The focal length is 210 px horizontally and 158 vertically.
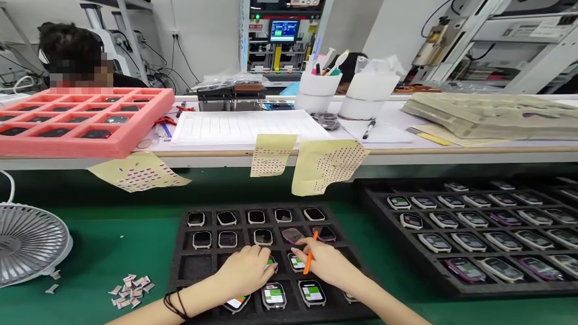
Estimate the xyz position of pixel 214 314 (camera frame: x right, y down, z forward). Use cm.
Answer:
(-10.6, 30.5, 26.1)

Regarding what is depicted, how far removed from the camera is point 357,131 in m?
0.509

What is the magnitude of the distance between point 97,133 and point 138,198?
362 millimetres

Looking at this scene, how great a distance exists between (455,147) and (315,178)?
0.255 metres

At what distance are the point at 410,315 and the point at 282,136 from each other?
365 mm

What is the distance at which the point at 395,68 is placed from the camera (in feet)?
1.693

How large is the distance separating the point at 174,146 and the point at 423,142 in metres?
0.457

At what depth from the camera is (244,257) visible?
31.7 cm

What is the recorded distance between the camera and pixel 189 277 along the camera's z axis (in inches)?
12.16

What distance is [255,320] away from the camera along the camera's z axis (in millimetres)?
261

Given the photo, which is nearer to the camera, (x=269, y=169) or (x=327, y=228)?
(x=269, y=169)

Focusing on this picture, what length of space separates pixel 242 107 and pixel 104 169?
0.443 meters

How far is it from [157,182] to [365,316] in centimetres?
47.0

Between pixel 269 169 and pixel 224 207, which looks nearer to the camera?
pixel 269 169

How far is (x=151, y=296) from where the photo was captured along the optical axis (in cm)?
28.0

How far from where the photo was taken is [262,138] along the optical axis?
359mm

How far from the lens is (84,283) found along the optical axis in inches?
10.65

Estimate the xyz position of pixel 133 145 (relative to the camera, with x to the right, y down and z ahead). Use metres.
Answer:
(-0.262, -0.043, 0.331)

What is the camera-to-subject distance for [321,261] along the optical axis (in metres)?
0.329

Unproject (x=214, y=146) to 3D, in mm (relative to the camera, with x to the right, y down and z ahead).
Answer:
(-129, -39, 374)

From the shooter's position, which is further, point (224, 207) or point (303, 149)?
point (224, 207)
